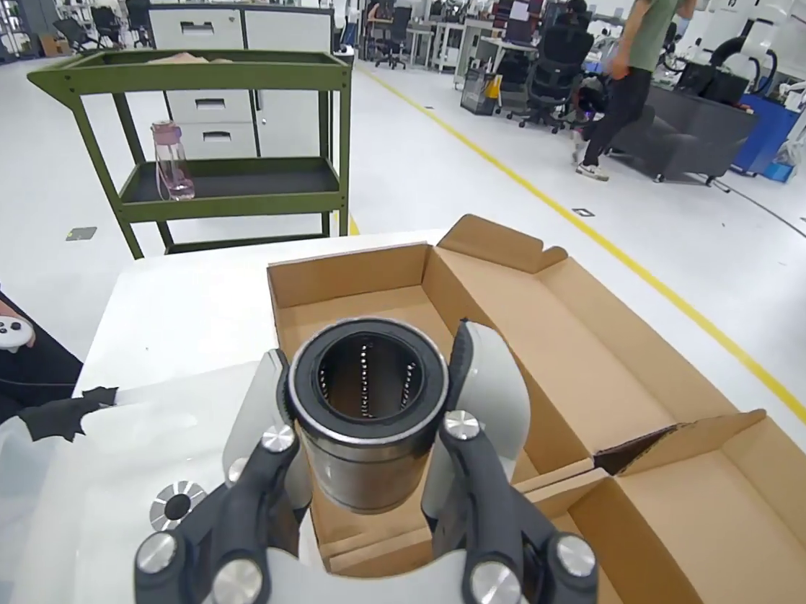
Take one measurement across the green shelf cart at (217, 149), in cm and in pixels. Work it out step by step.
Physical span ≈ 65.0 cm
Endpoints: (90, 156), (349, 143)
Span in the image = √((349 − 90)² + (156 − 143)²) = 259 px
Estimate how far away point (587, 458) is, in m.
0.254
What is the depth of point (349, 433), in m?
0.097
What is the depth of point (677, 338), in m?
1.290
